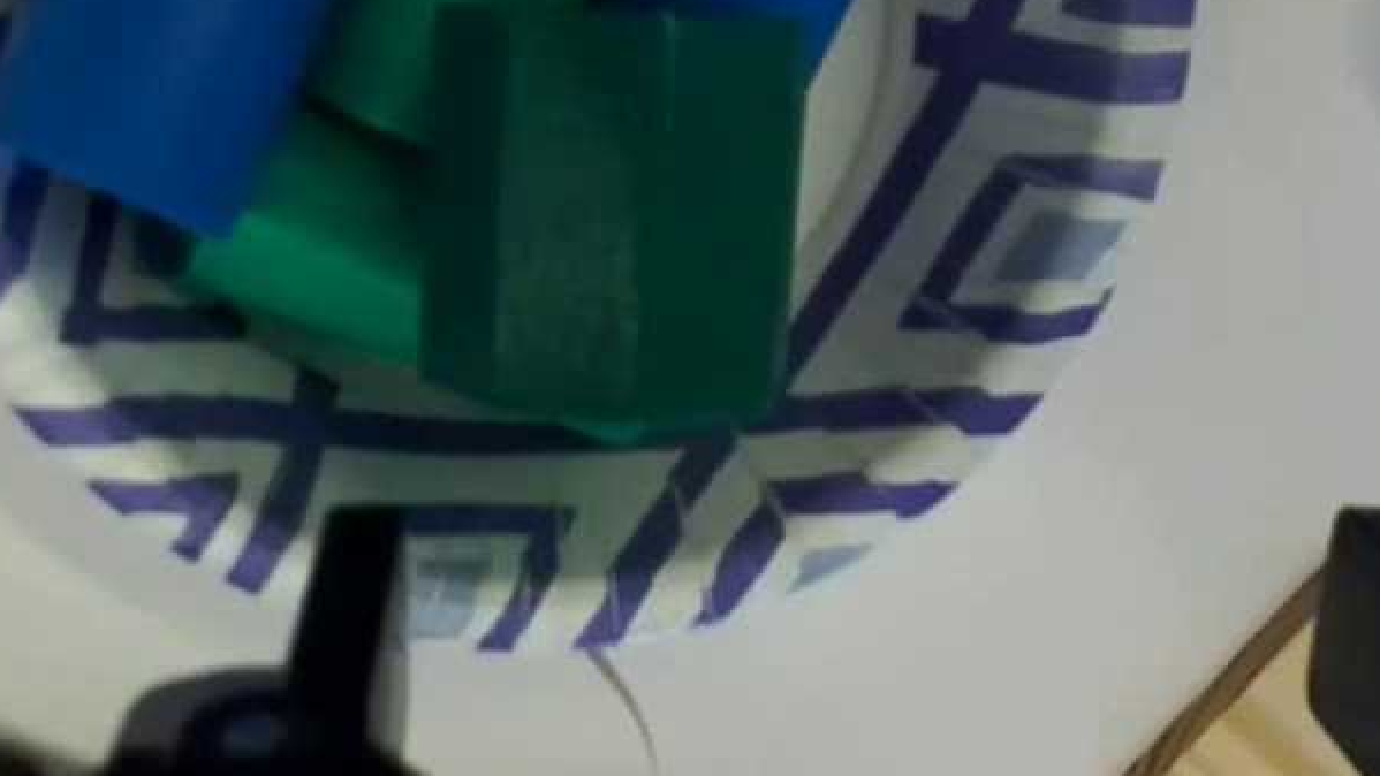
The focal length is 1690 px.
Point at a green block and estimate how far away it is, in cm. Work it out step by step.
Location: (613, 183)
Endpoints: (600, 435), (624, 14)
Span in pixels = √((624 - 600)² + (435 - 14)²) = 422 px
Physical span ≈ 4.4 cm
Distance from the camera = focal length · physical span / span in pixels = 1690 · 4.4 / 422 = 17.6 cm
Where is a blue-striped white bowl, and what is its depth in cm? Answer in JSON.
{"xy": [584, 546], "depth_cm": 21.5}
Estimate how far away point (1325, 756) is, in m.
0.282
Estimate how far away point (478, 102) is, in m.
0.176
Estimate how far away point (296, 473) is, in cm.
20.9
